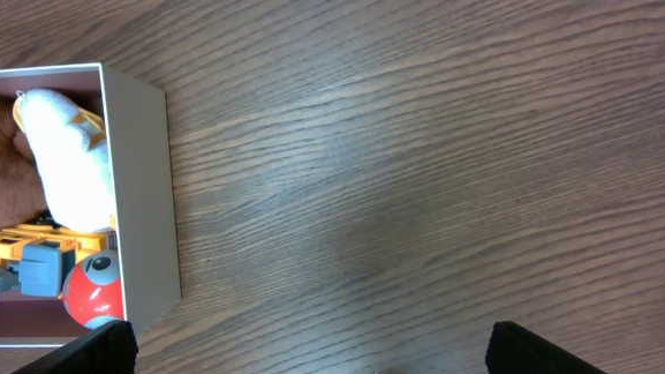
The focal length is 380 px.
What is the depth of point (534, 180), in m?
0.312
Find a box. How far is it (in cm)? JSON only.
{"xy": [0, 322], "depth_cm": 30.8}
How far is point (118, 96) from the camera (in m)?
0.258
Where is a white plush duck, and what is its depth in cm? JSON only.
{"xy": [63, 131], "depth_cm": 27.3}
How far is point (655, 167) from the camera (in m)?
0.303
